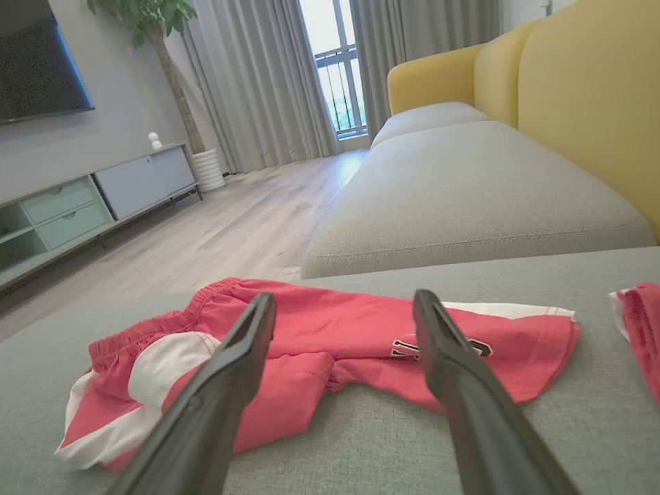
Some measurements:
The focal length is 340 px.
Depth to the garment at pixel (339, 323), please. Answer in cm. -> Maybe 28.5 cm.
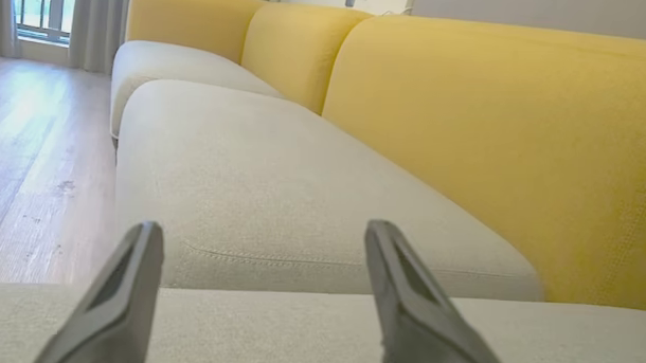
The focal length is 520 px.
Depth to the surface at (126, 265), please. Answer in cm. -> Maybe 9.0 cm.
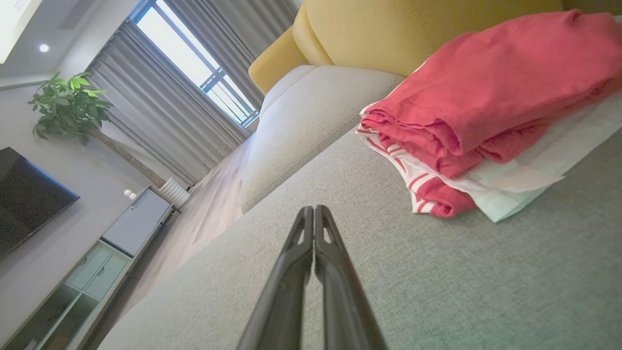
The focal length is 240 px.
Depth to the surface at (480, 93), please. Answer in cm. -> Maybe 14.9 cm.
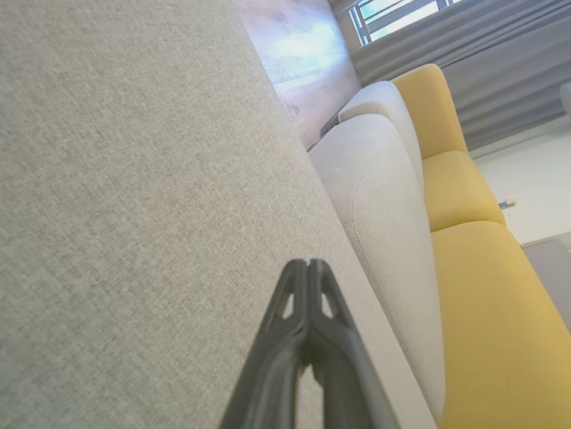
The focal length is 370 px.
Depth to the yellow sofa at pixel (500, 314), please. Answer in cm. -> Maybe 102.1 cm.
